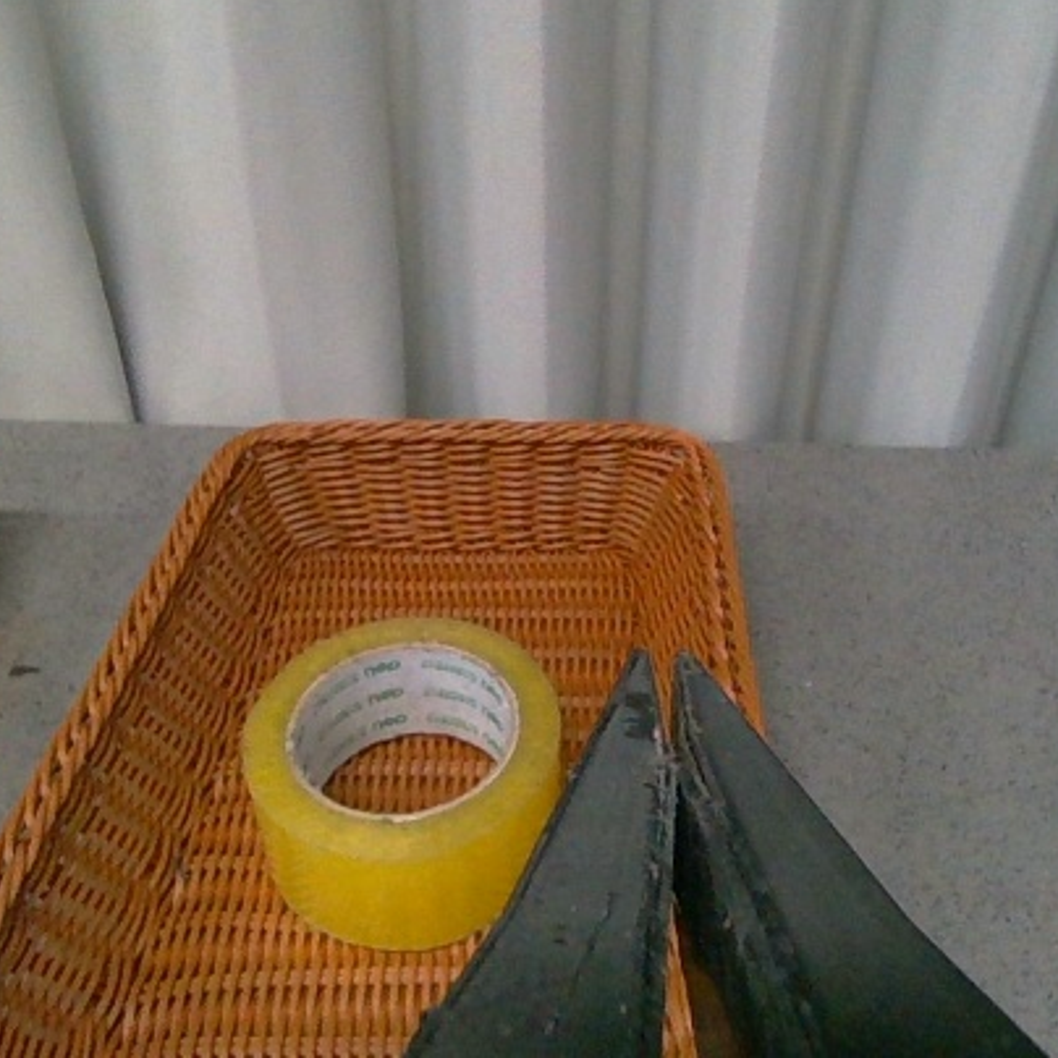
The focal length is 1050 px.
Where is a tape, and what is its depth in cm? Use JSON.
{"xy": [386, 881], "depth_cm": 32.3}
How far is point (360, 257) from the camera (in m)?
0.596
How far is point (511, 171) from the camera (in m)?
0.563
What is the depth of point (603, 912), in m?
0.066
